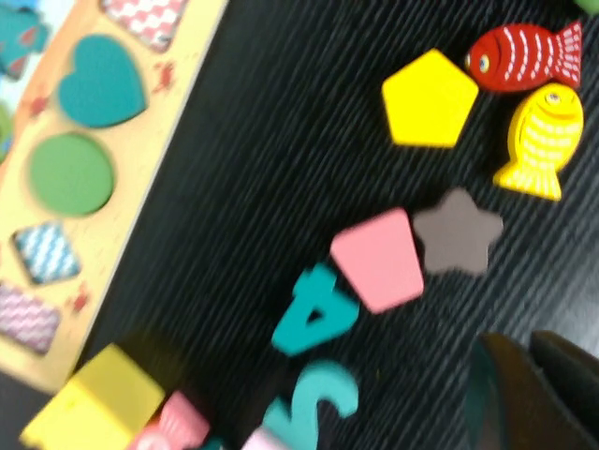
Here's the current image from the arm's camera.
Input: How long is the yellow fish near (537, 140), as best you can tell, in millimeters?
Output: Maybe 40 mm.
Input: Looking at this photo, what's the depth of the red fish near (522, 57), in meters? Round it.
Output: I'd estimate 0.21 m.
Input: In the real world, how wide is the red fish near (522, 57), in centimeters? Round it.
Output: Just about 2 cm.
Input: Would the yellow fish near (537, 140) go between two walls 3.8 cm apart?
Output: Yes.
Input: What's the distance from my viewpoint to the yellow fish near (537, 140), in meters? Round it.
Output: Roughly 0.21 m from the viewpoint.
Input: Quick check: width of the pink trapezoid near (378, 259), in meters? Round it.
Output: Looks like 0.03 m.
